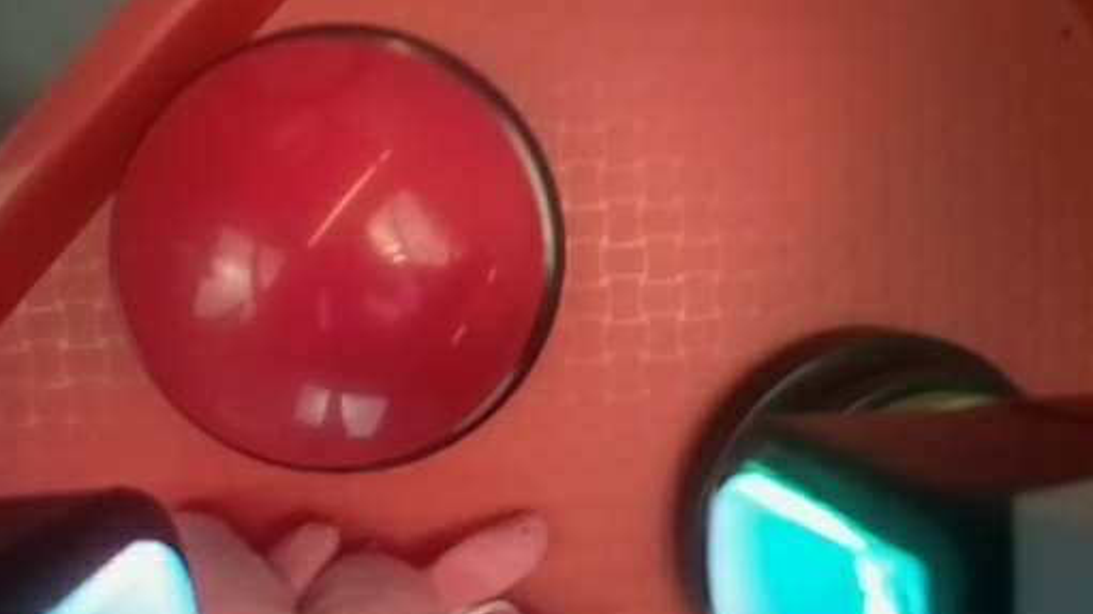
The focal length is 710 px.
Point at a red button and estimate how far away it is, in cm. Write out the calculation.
Location: (336, 232)
Edges: (337, 28), (337, 469)
Size in pixels = 469 - 28 = 441 px
Actual size ~ 7.5 cm
Depth = focal length * actual size / size in pixels = 710 * 7.5 / 441 = 12.1 cm
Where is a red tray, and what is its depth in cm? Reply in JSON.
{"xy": [826, 33], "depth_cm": 14.9}
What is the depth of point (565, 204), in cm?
14.8
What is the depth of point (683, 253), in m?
0.15
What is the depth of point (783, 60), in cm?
14.9
